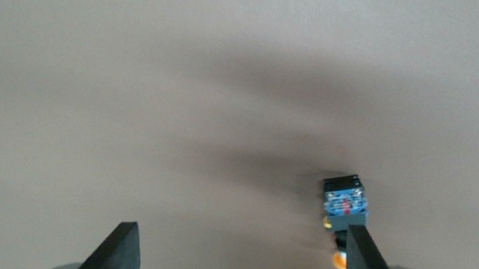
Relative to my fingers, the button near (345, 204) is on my right.
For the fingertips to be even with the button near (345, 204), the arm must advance 138 mm.
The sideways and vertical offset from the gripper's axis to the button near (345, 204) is 78 mm to the right and 43 mm down.
